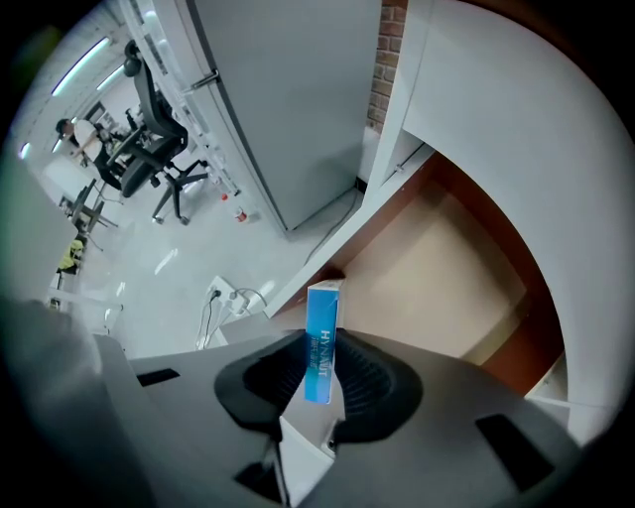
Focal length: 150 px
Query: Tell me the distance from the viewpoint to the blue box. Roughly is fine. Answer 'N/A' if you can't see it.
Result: 10 cm
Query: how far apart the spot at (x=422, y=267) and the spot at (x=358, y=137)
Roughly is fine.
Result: 71 cm
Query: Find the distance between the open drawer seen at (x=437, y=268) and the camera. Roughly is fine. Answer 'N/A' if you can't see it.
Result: 20 cm
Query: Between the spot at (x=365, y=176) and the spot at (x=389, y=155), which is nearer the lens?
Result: the spot at (x=389, y=155)
